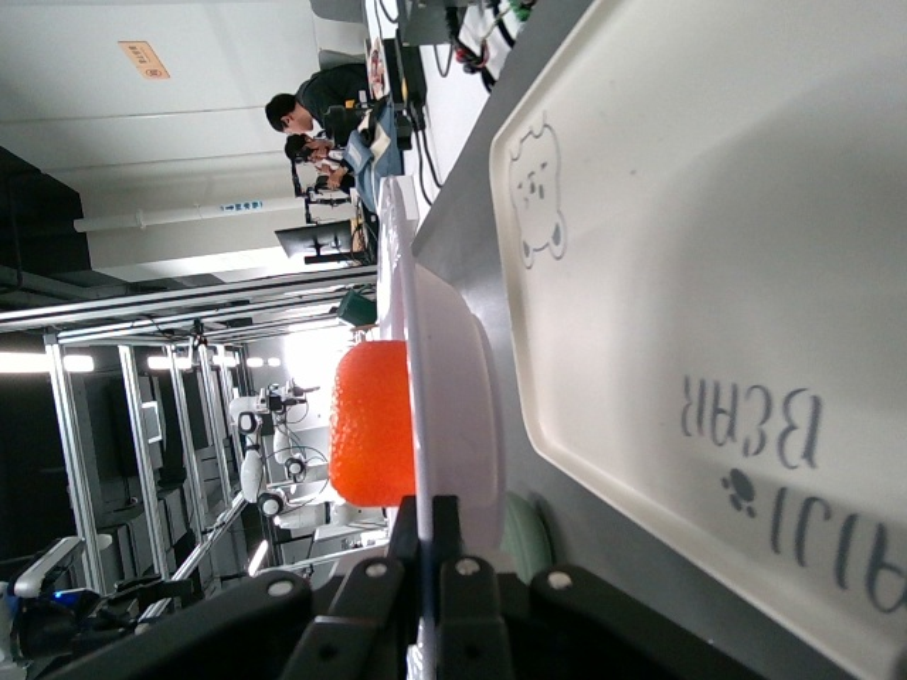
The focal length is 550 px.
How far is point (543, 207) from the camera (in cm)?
38.9
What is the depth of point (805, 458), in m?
0.187
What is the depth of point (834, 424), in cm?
17.3
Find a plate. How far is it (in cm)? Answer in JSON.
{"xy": [415, 340], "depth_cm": 16.4}
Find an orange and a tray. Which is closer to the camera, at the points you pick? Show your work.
Orange: pixel (373, 424), depth ≈ 19.5 cm
Tray: pixel (707, 284), depth ≈ 22.4 cm
Comparison: 19.5 < 22.4
Answer: orange
